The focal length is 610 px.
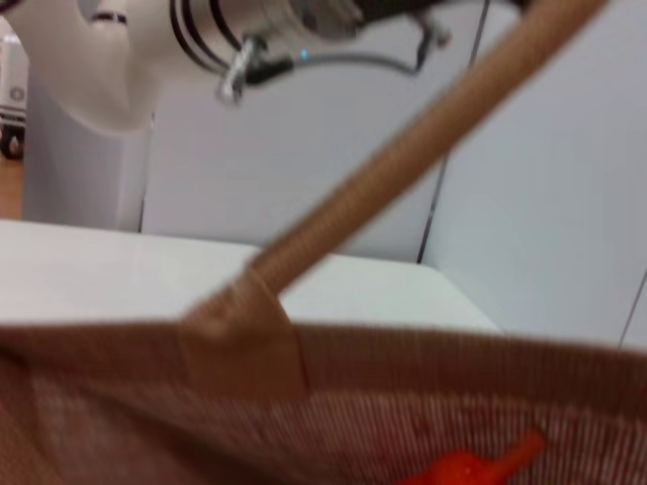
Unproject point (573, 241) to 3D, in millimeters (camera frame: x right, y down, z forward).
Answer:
(240, -2, 607)

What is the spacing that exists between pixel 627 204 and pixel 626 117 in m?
0.078

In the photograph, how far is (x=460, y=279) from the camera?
832 millimetres

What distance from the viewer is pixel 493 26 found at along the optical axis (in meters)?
0.799

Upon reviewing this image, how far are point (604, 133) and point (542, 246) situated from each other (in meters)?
0.138

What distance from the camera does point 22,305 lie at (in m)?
0.518

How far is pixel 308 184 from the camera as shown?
2.849 feet

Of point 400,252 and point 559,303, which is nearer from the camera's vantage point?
point 559,303

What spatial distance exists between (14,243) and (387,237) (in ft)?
1.637

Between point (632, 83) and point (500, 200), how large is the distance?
0.234m

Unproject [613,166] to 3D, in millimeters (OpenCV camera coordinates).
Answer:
(256, -70, 559)

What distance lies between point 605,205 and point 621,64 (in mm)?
128

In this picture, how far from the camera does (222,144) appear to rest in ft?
2.693

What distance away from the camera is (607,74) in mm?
576

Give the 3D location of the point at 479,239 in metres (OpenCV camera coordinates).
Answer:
(0.193, -0.005, 0.794)

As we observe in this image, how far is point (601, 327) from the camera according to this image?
564 millimetres

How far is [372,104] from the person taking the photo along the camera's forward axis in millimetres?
850

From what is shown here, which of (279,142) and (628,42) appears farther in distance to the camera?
(279,142)

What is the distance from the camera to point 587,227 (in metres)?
0.587

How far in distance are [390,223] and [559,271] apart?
324mm
